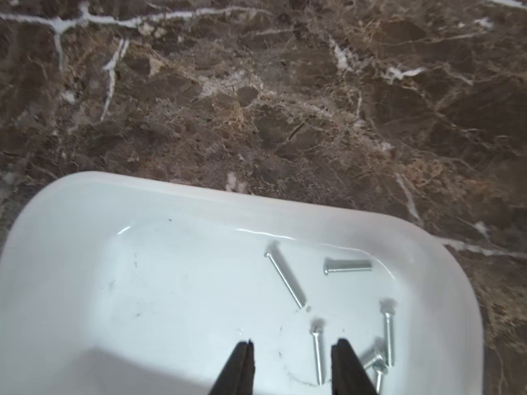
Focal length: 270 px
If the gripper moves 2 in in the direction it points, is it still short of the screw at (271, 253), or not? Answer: yes
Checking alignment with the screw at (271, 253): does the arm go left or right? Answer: left
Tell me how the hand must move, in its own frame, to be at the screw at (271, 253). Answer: left 0.5 in, down 1.2 in and forward 3.9 in
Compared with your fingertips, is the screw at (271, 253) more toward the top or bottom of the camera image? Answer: top
